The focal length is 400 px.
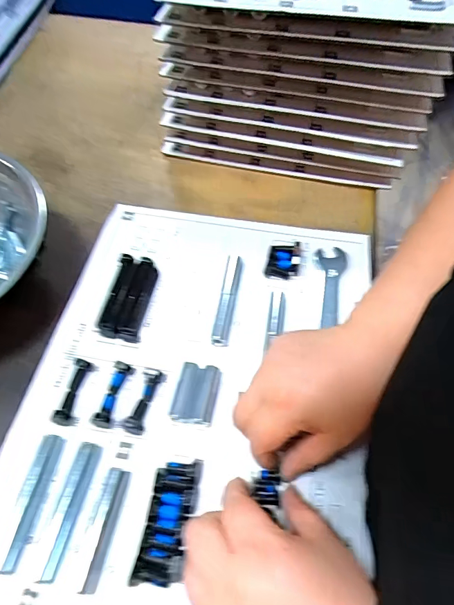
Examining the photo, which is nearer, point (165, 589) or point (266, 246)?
point (165, 589)

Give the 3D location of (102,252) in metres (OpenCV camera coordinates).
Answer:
(-0.130, -0.053, 0.421)

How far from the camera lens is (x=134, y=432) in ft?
1.03

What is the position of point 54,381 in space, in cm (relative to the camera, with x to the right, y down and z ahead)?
(-14.6, 6.6, 33.8)

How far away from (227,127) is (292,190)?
0.344 feet

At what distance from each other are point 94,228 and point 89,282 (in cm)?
7.4

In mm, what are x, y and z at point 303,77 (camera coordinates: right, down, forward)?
(77, -226, 402)

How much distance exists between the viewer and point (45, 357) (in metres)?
0.36

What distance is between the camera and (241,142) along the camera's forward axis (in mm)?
474

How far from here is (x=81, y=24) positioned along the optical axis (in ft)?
2.39

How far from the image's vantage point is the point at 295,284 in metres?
0.40

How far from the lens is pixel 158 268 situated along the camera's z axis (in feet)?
1.32

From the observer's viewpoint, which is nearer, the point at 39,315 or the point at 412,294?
the point at 412,294

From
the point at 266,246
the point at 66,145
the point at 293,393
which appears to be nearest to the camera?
the point at 293,393

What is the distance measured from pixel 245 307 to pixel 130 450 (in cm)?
15.9

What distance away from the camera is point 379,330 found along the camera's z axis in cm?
26.8

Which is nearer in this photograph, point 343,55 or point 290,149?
point 343,55

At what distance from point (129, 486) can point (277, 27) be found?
409 mm

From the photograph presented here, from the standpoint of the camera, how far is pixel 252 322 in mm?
373

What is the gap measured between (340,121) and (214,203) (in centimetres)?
16.0

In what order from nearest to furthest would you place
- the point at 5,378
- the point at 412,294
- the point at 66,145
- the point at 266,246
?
the point at 412,294 < the point at 5,378 < the point at 266,246 < the point at 66,145

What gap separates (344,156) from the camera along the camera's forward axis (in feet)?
1.50

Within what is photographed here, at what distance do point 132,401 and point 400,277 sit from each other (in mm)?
230
